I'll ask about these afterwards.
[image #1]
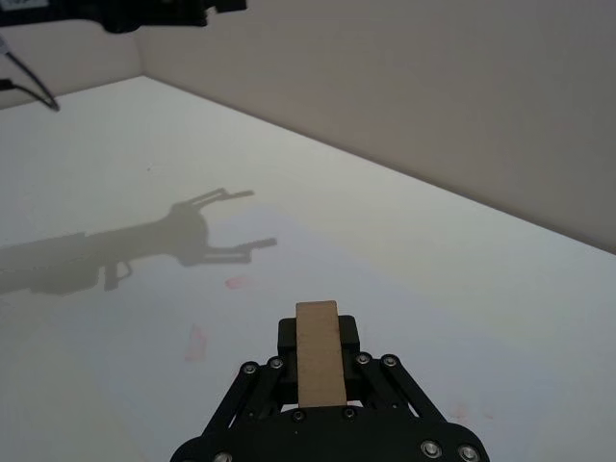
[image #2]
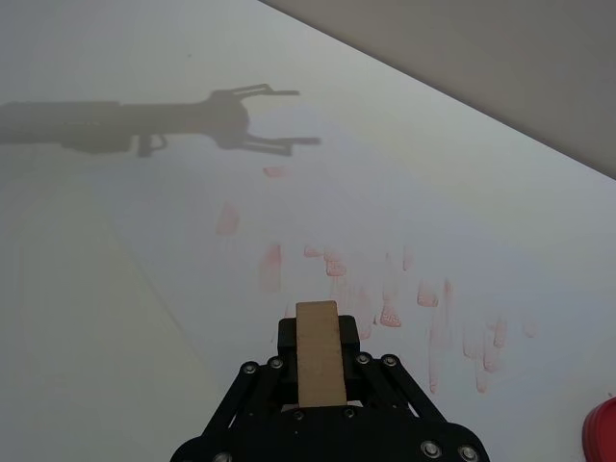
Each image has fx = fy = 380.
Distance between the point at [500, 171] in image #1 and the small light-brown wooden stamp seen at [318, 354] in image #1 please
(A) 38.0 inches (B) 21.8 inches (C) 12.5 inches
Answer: C
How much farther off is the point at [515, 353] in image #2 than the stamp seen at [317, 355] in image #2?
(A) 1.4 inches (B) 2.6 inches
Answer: B
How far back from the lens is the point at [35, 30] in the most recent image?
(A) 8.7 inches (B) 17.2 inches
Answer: B
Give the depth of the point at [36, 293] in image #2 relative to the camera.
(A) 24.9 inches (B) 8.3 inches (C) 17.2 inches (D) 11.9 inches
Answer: B
